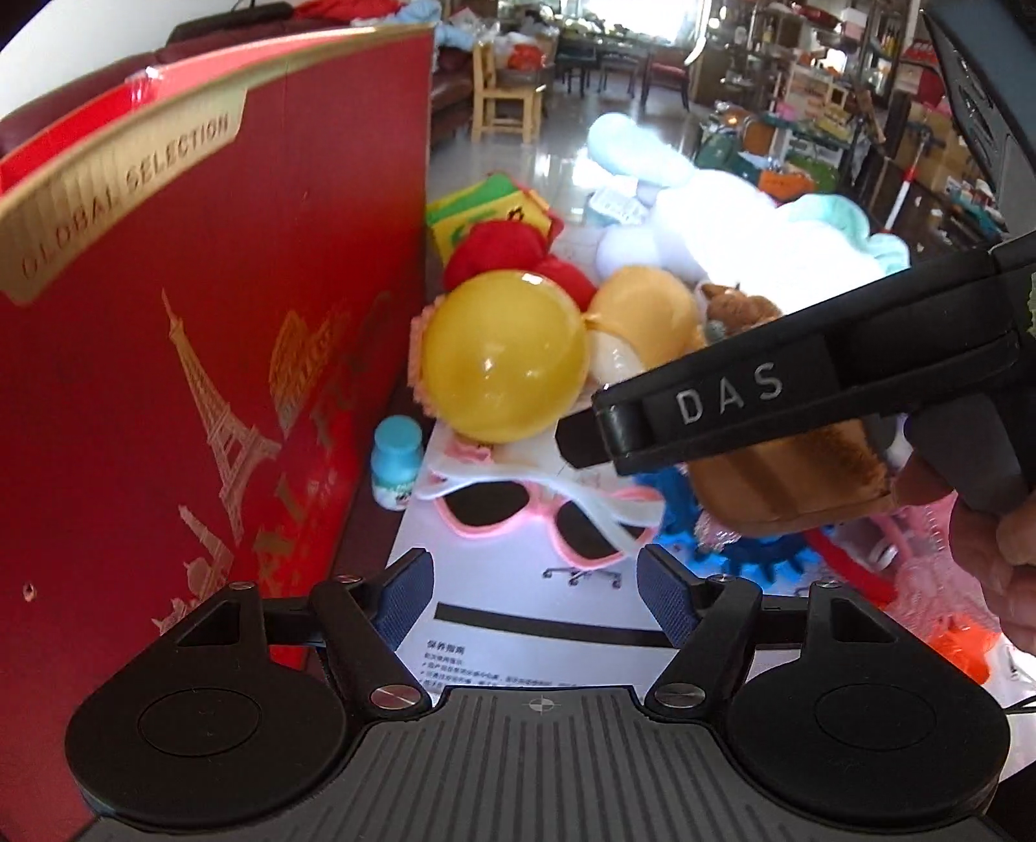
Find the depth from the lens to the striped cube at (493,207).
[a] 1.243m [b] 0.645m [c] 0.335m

[c] 0.335m

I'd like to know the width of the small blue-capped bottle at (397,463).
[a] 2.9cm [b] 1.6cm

[a] 2.9cm

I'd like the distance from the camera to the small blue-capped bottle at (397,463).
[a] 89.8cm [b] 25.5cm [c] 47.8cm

[b] 25.5cm

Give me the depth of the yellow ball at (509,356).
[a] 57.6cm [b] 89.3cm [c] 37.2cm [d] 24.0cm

[d] 24.0cm

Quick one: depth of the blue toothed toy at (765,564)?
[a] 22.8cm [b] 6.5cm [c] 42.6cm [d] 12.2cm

[a] 22.8cm

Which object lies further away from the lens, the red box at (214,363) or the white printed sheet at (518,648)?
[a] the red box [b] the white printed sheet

[b] the white printed sheet

